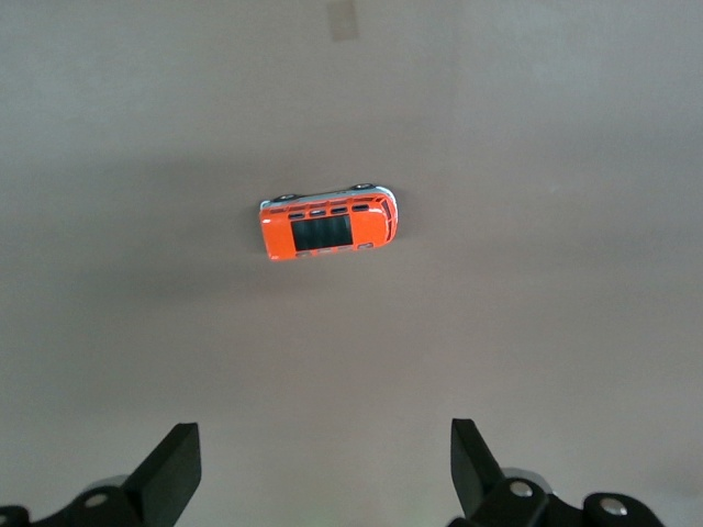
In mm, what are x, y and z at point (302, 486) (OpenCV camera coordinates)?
(-68, 283, 548)

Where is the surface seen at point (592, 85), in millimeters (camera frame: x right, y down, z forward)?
(212, -164, 377)

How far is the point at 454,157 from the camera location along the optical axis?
39.8 centimetres

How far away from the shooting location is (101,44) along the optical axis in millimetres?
357

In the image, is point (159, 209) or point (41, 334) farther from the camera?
point (41, 334)

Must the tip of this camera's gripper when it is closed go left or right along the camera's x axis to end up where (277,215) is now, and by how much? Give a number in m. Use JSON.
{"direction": "left", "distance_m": 0.057}

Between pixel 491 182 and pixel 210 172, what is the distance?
26.7 centimetres

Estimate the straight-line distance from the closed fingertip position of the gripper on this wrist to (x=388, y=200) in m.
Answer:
0.256

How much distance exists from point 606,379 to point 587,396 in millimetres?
31

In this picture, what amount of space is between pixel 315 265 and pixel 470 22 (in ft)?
0.849

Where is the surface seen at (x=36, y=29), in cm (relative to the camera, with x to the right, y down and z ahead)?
(-26.4, -19.9, 35.2)

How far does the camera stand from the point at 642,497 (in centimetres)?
56.7

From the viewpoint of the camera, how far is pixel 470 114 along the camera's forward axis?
384mm

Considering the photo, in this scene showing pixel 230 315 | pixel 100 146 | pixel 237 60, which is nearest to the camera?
pixel 237 60

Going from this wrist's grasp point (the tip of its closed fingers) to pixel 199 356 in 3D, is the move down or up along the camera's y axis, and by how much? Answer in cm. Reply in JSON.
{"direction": "down", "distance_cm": 3.6}

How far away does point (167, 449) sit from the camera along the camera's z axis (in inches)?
5.07

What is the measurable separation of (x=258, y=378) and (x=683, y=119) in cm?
49.8

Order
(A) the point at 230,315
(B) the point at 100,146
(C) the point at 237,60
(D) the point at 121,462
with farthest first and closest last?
(D) the point at 121,462 → (A) the point at 230,315 → (B) the point at 100,146 → (C) the point at 237,60

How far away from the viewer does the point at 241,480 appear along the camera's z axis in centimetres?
54.2

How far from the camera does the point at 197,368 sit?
1.566ft

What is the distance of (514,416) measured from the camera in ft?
1.676

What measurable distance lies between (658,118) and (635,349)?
0.252 m

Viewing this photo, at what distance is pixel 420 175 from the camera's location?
1.324 feet

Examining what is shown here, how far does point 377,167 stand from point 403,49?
0.335 ft

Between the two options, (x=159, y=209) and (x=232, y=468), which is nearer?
(x=159, y=209)

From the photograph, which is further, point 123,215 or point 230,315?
point 230,315

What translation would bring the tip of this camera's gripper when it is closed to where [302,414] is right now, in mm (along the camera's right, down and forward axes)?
(-52, 111, 339)
